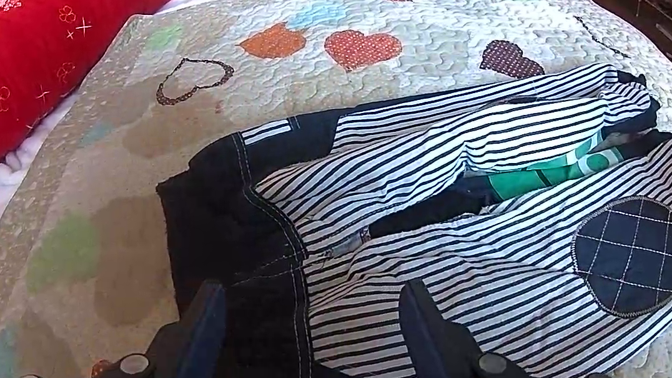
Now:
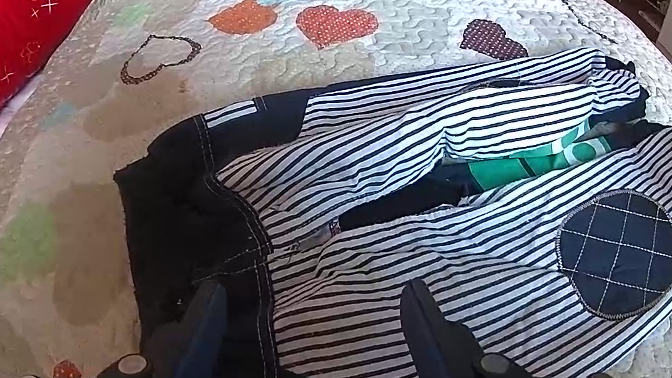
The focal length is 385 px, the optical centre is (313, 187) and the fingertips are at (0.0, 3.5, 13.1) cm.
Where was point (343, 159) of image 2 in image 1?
[372, 172]
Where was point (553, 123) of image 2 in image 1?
[567, 135]
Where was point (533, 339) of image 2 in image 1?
[550, 336]
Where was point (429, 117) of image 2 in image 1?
[451, 132]
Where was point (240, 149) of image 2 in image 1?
[275, 164]
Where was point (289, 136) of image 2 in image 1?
[321, 152]
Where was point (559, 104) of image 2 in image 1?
[573, 117]
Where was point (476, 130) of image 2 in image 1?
[495, 144]
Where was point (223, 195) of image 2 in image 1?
[261, 206]
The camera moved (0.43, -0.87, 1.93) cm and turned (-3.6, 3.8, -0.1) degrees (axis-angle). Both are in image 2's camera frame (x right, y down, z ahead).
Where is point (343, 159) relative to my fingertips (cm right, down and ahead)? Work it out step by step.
Same point in image 1: (372, 172)
Lens distortion: small
With the camera's turn undone = (372, 172) rotated by (3.6, -3.8, 0.1) degrees = (346, 148)
Disparity in y = 148 - 159 = -11 px
Pixels from centre = 148 - 187 = -39 px
Depth = (focal length * move down - pixels from centre * move ahead) / disparity = (385 * (-0.87) - (-39) * 1.93) / (-11) = (-334.95 - (-75.27)) / (-11) = -259.68 / (-11) = 23.6 cm
Right of the camera = (x - centre x) * depth / focal length = (343 - 313) * 23.6 / 385 = 1.8 cm
Down from the camera = (y - centre y) * depth / focal length = (159 - 187) * 23.6 / 385 = -1.7 cm
From the fingertips = (right, down, depth) - fingertips = (1.8, -1.7, 23.6) - (0.0, 3.5, 13.1) = (1.8, -5.2, 10.5) cm
Between the fingers? no
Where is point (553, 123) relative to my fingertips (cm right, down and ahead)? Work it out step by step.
Same point in image 1: (567, 135)
Lens distortion: too large to triangulate
Depth ~ 23.0 cm
Right of the camera ~ 16.9 cm
Down from the camera ~ -4.5 cm
From the fingertips = (right, down, depth) - fingertips = (16.9, -4.5, 23.0) - (0.0, 3.5, 13.1) = (16.9, -8.0, 9.9) cm
Between the fingers? no
